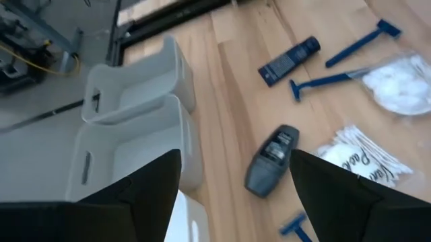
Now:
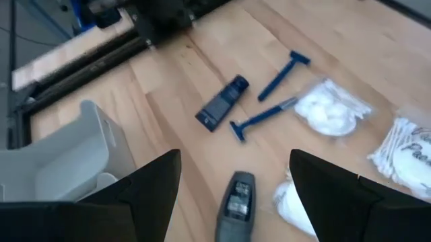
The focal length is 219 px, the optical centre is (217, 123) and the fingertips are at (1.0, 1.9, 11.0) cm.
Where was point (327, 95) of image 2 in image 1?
[408, 71]
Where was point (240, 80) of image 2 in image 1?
[312, 40]
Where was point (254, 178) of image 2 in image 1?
[298, 134]
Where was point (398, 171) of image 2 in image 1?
out of view
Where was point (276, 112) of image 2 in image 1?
[342, 79]
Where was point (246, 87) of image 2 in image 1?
[317, 50]
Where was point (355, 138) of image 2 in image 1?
[425, 120]
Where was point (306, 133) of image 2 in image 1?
[369, 106]
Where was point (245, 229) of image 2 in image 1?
[277, 171]
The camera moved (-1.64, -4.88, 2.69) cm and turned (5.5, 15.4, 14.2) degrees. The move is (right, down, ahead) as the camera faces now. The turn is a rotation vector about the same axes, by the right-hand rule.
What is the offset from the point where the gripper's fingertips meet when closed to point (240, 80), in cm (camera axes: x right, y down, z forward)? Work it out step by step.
In image 1: (312, 40)
Lens distortion: small, but the point shifts too little to triangulate reliably
Depth: about 35.7 cm
Right of the camera = (x - centre x) * depth / focal length = (240 - 217) * 35.7 / 219 = 3.7 cm
Down from the camera = (y - centre y) * depth / focal length = (80 - 123) * 35.7 / 219 = -7.0 cm
From the fingertips = (right, down, depth) - fingertips = (3.7, -7.0, 35.7) - (1.0, 1.9, 11.0) = (2.7, -8.9, 24.7) cm
Would closing now pinch that exact spot? no
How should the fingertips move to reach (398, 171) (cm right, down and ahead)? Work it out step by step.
In image 1: out of view, so can't triangulate
Depth: about 25.9 cm
Right of the camera: about 21.8 cm
Down from the camera: about 5.9 cm
From the fingertips = (right, down, depth) - fingertips = (21.8, 5.9, 25.9) - (1.0, 1.9, 11.0) = (20.8, 4.0, 14.9) cm
Would closing now pinch that exact spot? no
